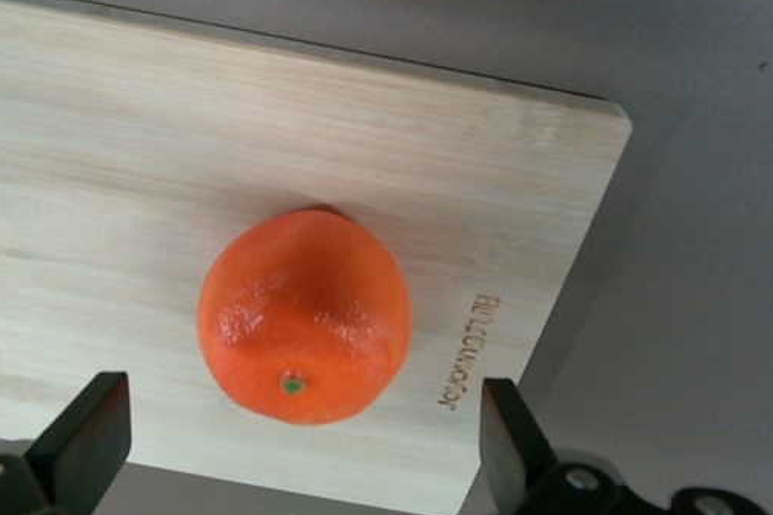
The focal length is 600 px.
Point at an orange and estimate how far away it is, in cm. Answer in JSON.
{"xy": [304, 316], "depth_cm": 18.6}
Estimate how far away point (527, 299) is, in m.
0.24
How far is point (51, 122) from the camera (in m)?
0.22
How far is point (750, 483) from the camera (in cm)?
30.4
